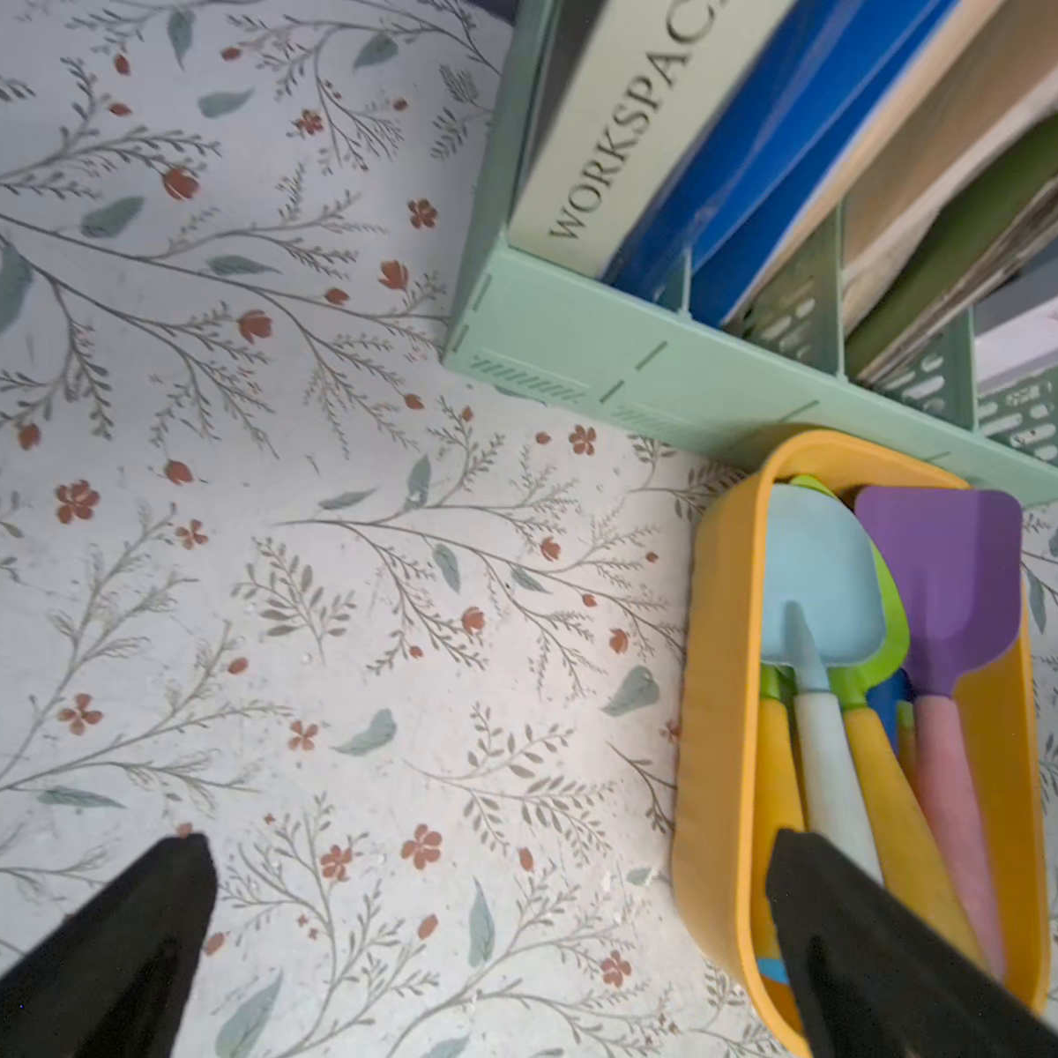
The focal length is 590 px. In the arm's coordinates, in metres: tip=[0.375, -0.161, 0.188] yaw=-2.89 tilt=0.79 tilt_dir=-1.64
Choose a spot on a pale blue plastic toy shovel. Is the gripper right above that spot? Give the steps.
Pale blue plastic toy shovel: at (821, 622)
Where the gripper would land: (357, 762)
Error right in the picture: about 0.215 m
Error up in the picture: about 0.057 m
Picture right, in the arm's axes = (cos(yaw), sin(yaw)) = (cos(-2.89), sin(-2.89)) = (-0.969, -0.249)
Picture up, in the arm's axes = (-sin(yaw), cos(yaw)) = (0.249, -0.969)
Move = error right * picture right + error up * picture up = 0.215 * (-0.969, -0.249) + 0.057 * (0.249, -0.969) = (-0.194, -0.109) m
New position = tip + move = (0.375, -0.161) + (-0.194, -0.109) = (0.181, -0.270) m
Length of the move = sqrt((-0.194)^2 + (-0.109)^2) = 0.223 m
Lined up (within 0.02 m)? 0.223 >= 0.02, so no
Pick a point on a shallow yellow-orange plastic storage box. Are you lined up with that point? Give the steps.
Shallow yellow-orange plastic storage box: at (850, 465)
Where the gripper would land: (357, 762)
Error right in the picture: about 0.229 m
Error up in the picture: about 0.130 m
Picture right, in the arm's axes = (cos(yaw), sin(yaw)) = (cos(-2.89), sin(-2.89)) = (-0.969, -0.249)
Picture up, in the arm's axes = (-sin(yaw), cos(yaw)) = (0.249, -0.969)
Move = error right * picture right + error up * picture up = 0.229 * (-0.969, -0.249) + 0.130 * (0.249, -0.969) = (-0.190, -0.183) m
New position = tip + move = (0.375, -0.161) + (-0.190, -0.183) = (0.185, -0.344) m
Length of the move = sqrt((-0.190)^2 + (-0.183)^2) = 0.264 m
Lined up (within 0.02 m)? 0.264 >= 0.02, so no
